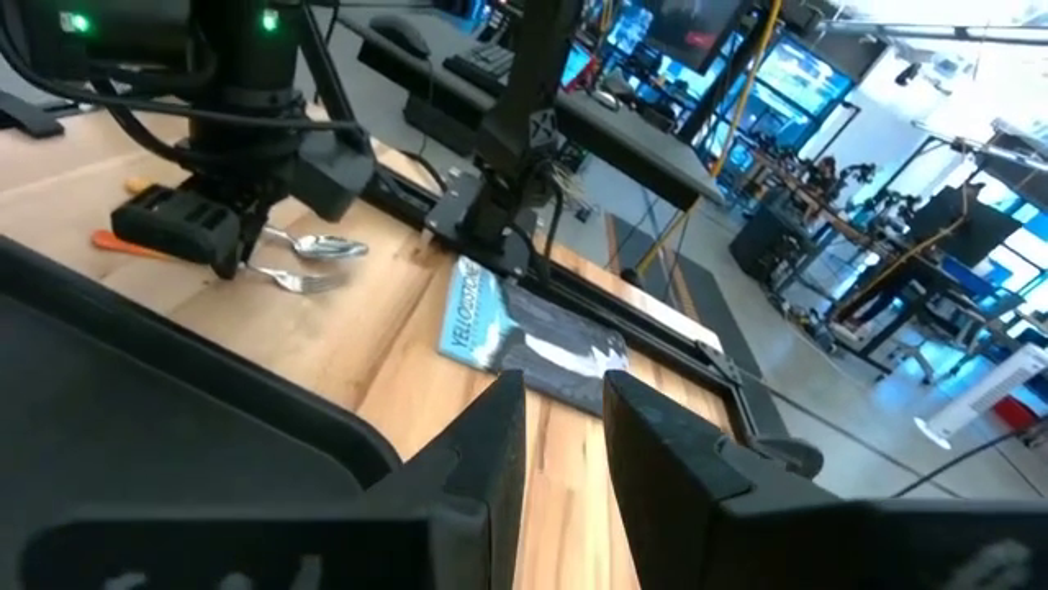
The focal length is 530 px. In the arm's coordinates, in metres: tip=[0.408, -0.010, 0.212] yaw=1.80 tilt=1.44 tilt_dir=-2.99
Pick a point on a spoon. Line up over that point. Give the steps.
Spoon: pixel (315, 246)
Going straight down, the gripper lands: below the image
Gap right in the image ≈ -0.105 m
Gap up in the image ≈ 0.345 m
Image right, in the arm's axes = (cos(yaw), sin(yaw)) = (cos(1.80), sin(1.80)) = (-0.227, 0.974)
Image up, in the arm's axes = (-sin(yaw), cos(yaw)) = (-0.974, -0.227)
Move = gap right × image right + gap up × image up = -0.105 × (-0.227, 0.974) + 0.345 × (-0.974, -0.227) = (-0.312, -0.181) m
Target = tip + move = (0.408, -0.010) + (-0.312, -0.181) = (0.096, -0.191) m
Distance to move = √((-0.312)² + (-0.181)²) = 0.361 m
Lined up to begin with (within 0.02 m)? 0.361 ≥ 0.02, so no
